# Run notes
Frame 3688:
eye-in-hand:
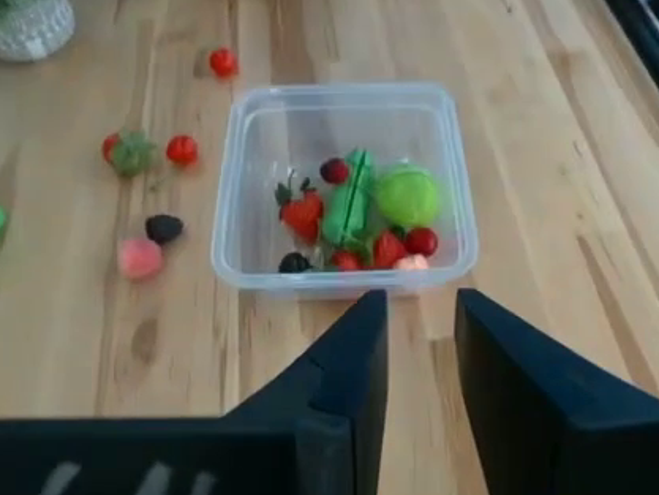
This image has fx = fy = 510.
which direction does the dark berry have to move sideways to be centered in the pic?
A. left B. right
B.
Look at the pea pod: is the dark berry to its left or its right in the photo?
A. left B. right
A.
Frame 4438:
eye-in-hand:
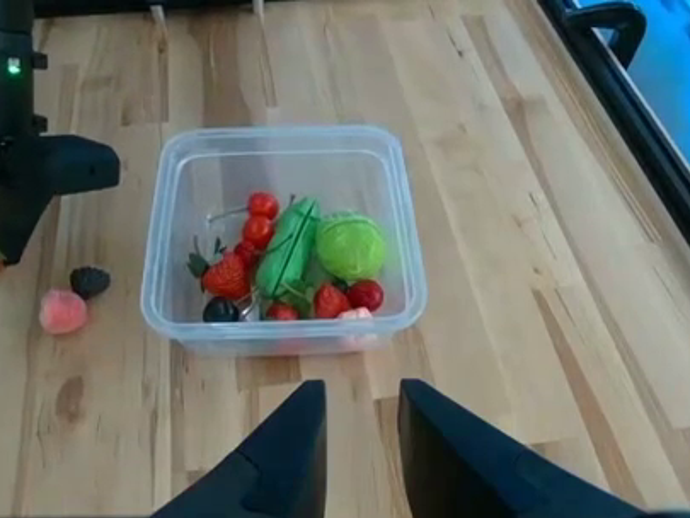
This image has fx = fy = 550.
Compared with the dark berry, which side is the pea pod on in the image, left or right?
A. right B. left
A.
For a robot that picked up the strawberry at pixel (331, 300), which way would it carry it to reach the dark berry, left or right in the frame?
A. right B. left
B.
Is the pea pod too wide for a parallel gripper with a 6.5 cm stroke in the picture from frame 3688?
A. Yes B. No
B.
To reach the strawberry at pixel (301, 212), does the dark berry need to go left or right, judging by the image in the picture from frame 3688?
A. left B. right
B.
